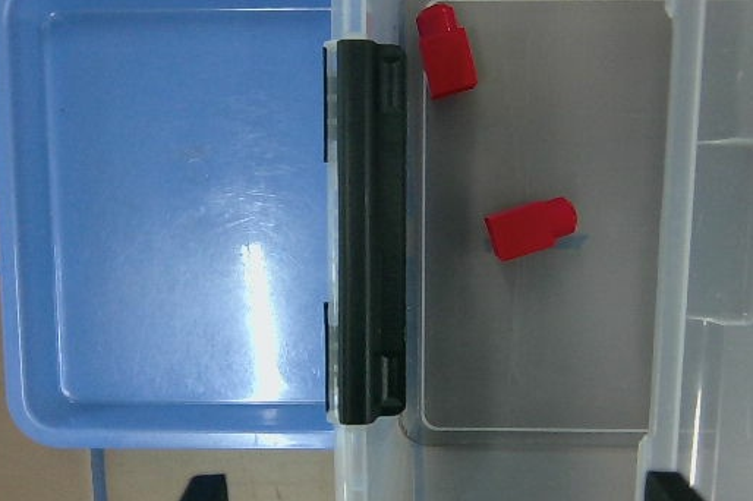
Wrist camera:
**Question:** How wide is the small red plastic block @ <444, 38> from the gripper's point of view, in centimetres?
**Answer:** 3.1

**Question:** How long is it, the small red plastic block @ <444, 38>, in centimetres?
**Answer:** 6.0

